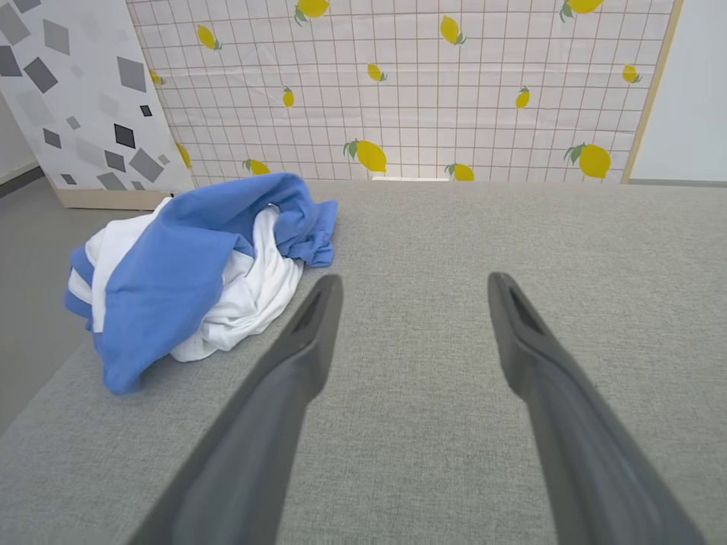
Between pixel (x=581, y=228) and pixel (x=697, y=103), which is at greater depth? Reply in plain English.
Pixel (x=697, y=103) sits farther back.

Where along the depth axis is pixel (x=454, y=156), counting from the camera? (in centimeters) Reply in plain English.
About 96.1 cm from the camera.

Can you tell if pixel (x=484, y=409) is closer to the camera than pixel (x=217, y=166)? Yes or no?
Yes.

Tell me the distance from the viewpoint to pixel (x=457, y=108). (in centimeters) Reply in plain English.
Estimated at 88.5 cm.

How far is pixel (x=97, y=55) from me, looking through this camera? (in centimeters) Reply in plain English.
The camera is 98.6 cm from pixel (x=97, y=55).

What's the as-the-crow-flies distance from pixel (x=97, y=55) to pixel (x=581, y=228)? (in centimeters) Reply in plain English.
123.2 cm or so.

